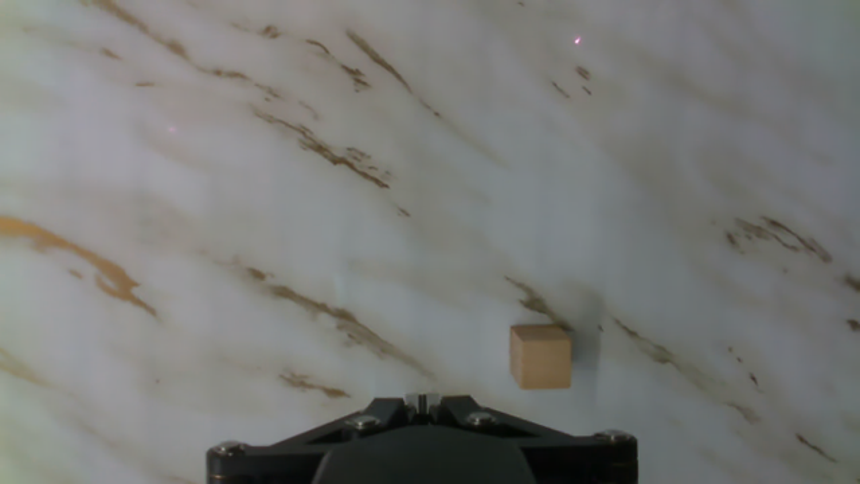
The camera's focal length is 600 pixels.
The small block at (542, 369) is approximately 4 centimetres in width.
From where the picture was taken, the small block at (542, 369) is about 36 centimetres away.
